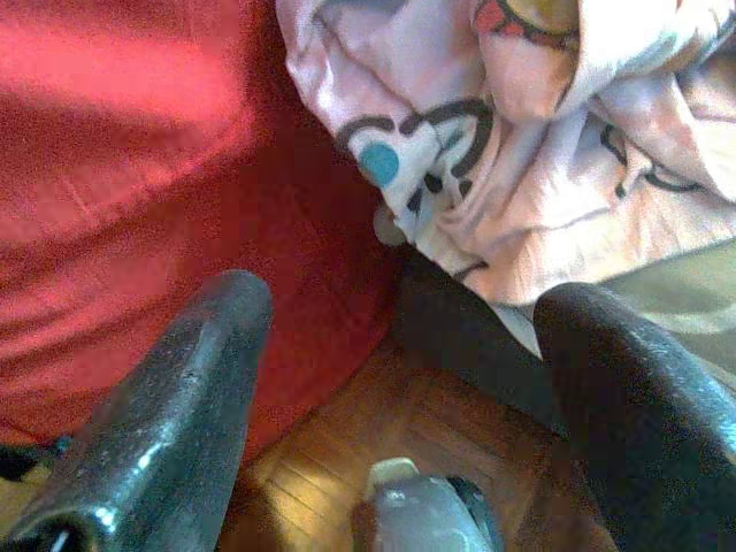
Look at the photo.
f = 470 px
Does the camera see the spot at (299,338) from a shorter distance than the spot at (326,465)? Answer: yes
Check whether the distance from the camera to the spot at (512,43) exceeds 40 centimetres. Answer: no
Estimate the distance from the camera to the spot at (488,192). Answer: The depth is 28.2 centimetres.
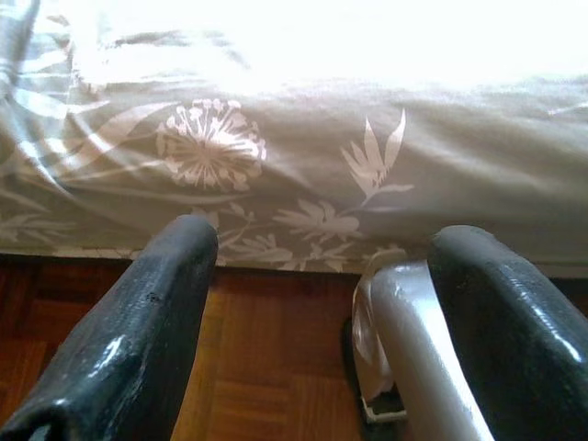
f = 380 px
Does the camera see the spot at (431,71) from a shorter distance than the spot at (335,409)? Answer: yes
Check whether the distance from the camera to the spot at (219,397) exceeds 100 centimetres. Answer: no
Estimate the distance from the camera to the spot at (310,219). Answer: The depth is 32.7 centimetres.
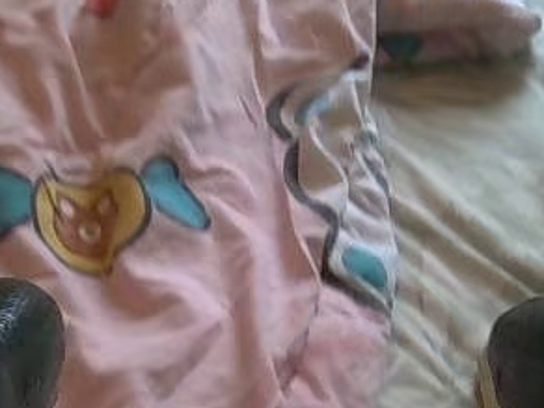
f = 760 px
Does the camera see the spot at (312,125) from a shorter distance than the spot at (531,373)? Answer: no
Check whether the distance from the camera to the spot at (254,265) exceeds 100 centimetres. Answer: no
Estimate the distance from the camera to the spot at (528,358). Answer: The depth is 9.4 centimetres.
